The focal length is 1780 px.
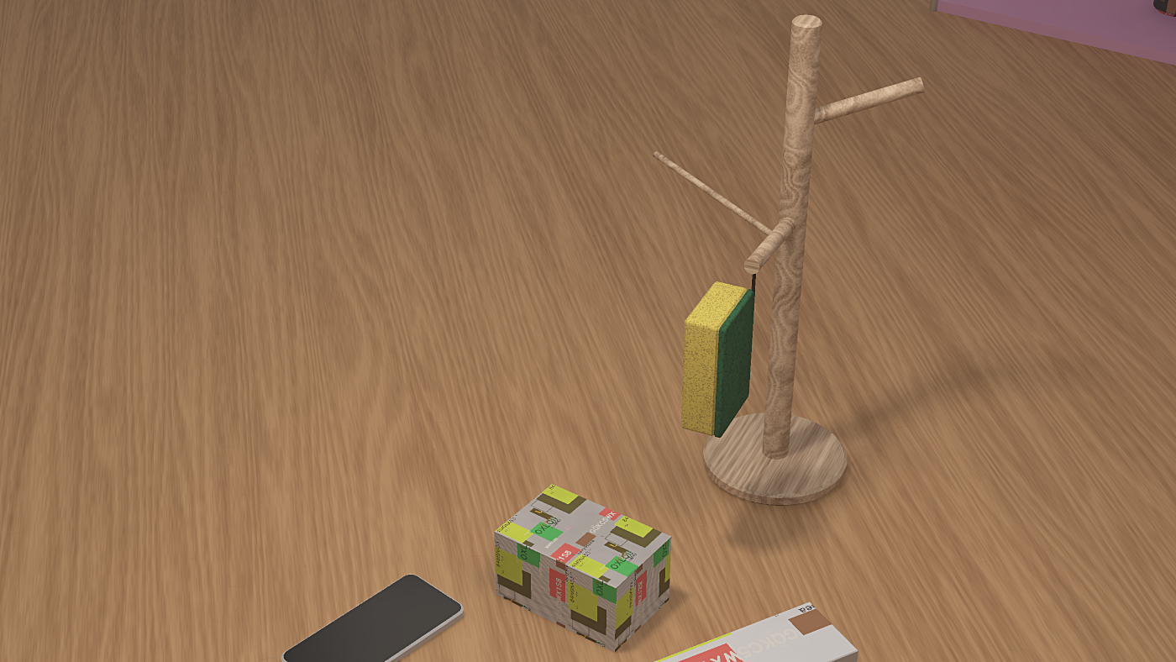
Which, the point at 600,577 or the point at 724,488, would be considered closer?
the point at 600,577

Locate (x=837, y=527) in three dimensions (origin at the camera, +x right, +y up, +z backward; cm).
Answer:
(22.4, -17.6, -159.8)

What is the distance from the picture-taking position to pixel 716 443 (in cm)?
168.3

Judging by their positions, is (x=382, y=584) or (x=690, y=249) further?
(x=690, y=249)

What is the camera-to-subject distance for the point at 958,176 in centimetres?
218.4

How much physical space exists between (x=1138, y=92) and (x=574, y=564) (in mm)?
1314

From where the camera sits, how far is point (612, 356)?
1835 mm

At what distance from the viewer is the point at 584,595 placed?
144.7 cm

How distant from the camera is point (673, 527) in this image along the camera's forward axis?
1.597 m

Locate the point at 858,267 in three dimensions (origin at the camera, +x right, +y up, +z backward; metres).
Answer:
(0.303, 0.071, -1.993)

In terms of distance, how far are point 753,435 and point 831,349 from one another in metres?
0.200

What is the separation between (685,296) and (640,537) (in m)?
0.513

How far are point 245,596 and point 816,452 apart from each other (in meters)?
0.541

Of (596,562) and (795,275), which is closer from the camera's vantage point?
(596,562)

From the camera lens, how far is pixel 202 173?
2181mm

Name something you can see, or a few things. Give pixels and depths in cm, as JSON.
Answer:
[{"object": "sponge", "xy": [717, 359], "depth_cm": 143.5}]

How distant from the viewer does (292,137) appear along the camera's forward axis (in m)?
2.268

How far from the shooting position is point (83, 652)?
1455mm
